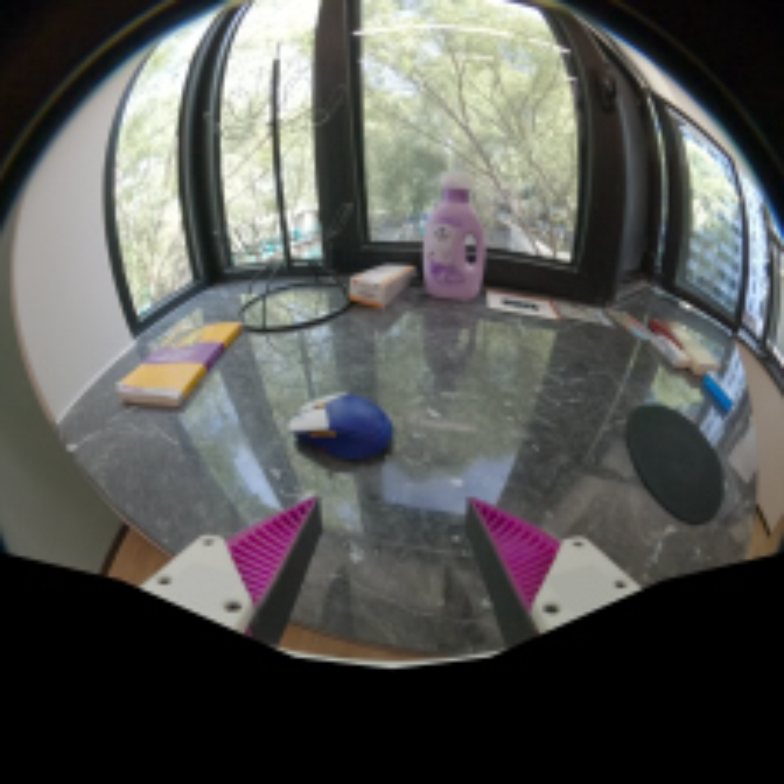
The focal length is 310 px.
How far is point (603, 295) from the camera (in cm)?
61.7
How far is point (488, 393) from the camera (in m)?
0.371
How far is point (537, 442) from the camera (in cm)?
30.2
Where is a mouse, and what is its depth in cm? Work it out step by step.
Pixel: (344, 425)
Edge pixels: (332, 454), (355, 396)
Span in pixels = √((355 − 332)² + (454 − 396)²) = 62 px
True span ≈ 6.2 cm
Distance = focal length × true span / span in pixels = 310 × 6.2 / 62 = 31.0 cm
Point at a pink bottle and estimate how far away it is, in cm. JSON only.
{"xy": [449, 274], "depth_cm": 58.5}
